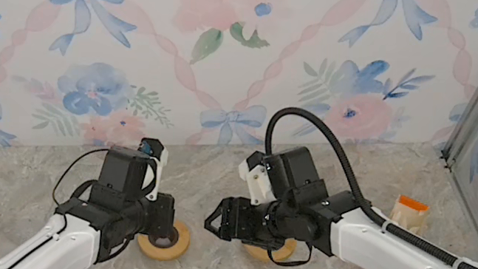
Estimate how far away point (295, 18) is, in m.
1.032
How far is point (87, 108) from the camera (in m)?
1.176
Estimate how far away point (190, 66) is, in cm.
110.0
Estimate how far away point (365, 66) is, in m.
1.104
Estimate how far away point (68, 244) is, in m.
0.627
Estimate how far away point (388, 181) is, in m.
1.185
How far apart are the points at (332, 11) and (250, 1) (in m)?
0.153
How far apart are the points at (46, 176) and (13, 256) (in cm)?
63.2
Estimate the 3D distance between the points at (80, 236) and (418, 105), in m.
0.870
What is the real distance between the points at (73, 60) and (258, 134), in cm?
44.2
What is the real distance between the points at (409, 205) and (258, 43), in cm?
41.2
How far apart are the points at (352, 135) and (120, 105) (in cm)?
52.6
